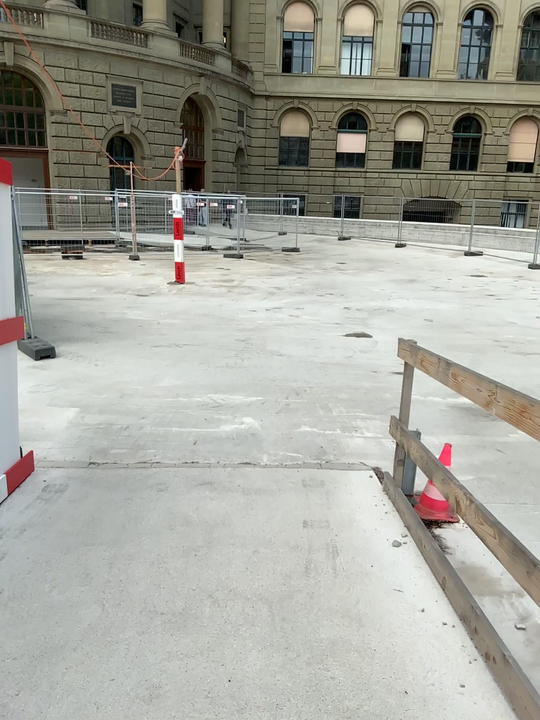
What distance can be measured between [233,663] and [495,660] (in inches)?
37.9

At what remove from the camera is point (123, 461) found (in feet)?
14.6

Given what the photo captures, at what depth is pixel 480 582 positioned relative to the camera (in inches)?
131

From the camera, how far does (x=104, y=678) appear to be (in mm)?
2189

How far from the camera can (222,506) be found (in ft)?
12.2

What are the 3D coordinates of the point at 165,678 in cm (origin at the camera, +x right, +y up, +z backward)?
(-39, -117, -219)

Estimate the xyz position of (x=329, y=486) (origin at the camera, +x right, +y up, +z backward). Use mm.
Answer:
(391, -870, -4055)

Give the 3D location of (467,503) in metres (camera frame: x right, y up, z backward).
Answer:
(0.83, -0.62, -2.54)

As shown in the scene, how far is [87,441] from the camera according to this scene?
4.83 m

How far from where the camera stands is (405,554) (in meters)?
3.16

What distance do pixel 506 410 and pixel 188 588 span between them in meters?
1.63

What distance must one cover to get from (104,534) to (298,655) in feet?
4.68

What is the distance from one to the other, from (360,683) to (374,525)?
4.40 ft

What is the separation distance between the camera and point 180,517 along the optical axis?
355cm

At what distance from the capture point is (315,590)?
9.17 ft

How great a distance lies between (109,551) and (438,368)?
1.93 metres

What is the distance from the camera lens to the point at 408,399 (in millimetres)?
3725
